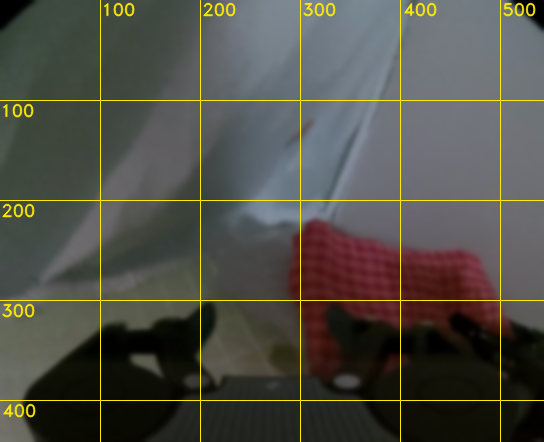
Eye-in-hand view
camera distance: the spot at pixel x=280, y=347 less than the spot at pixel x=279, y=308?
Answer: yes
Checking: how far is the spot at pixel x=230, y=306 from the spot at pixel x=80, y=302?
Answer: 16.7 centimeters
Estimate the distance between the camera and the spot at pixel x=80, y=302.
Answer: 19.3 centimeters
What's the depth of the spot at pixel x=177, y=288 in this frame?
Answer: 24.5 centimeters
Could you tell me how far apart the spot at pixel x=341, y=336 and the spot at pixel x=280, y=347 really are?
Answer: 12.8 centimeters
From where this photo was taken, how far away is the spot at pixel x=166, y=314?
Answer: 21.9 centimeters
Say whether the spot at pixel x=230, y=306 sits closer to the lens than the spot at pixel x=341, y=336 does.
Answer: no
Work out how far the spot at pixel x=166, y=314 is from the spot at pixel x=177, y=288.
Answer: 3.4 centimeters
